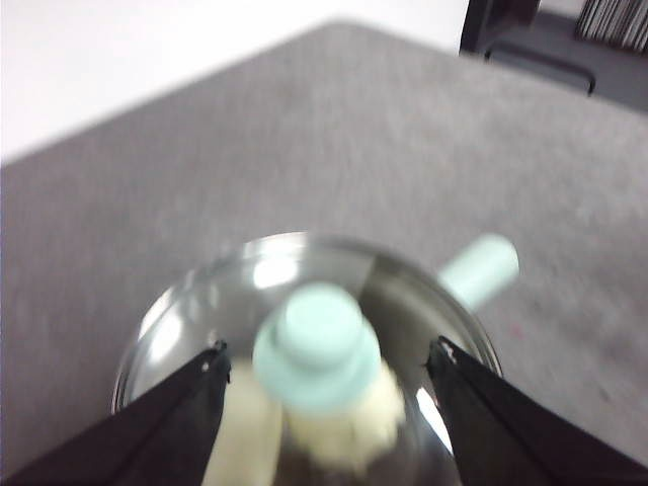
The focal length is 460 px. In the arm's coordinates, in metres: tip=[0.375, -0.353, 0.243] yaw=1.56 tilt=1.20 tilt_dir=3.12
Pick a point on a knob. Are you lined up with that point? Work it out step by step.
Knob: pixel (315, 344)
Where the gripper would land if lowered vertically: (330, 420)
Offset right in the image ≈ -0.005 m
Offset up in the image ≈ 0.015 m
Image right, in the arm's axes = (cos(yaw), sin(yaw)) = (cos(1.56), sin(1.56)) = (0.011, 1.000)
Image up, in the arm's axes = (-sin(yaw), cos(yaw)) = (-1.000, 0.011)
Move = offset right · image right + offset up · image up = -0.005 · (0.011, 1.000) + 0.015 · (-1.000, 0.011) = (-0.015, -0.005) m
Target = tip + move = (0.375, -0.353) + (-0.015, -0.005) = (0.360, -0.358) m
Distance to move = √((-0.015)² + (-0.005)²) = 0.016 m
Lined up (within 0.02 m)? 0.016 < 0.02, so yes
